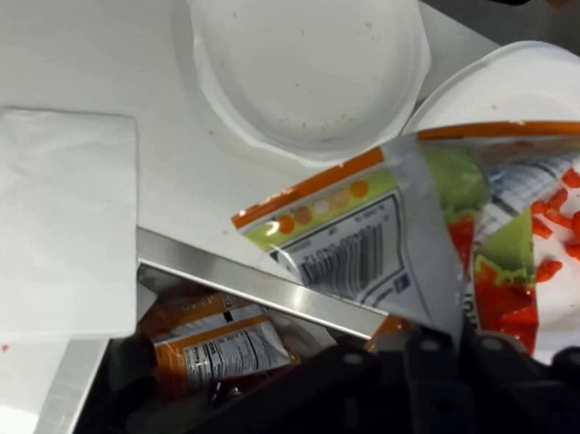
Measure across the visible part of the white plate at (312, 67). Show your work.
True span ≈ 13.5 cm
Edge pixels: (200, 83), (421, 83)
Span in pixels = 421 - 200 = 221 px
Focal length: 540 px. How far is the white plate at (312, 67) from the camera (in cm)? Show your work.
Depth = focal length * true span / span in pixels = 540 * 13.5 / 221 = 33.0 cm
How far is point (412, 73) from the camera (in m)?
0.34
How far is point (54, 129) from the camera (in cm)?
28.3
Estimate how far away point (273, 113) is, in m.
0.32
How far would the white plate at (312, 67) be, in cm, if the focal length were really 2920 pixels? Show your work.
Depth = focal length * true span / span in pixels = 2920 * 13.5 / 221 = 178.4 cm
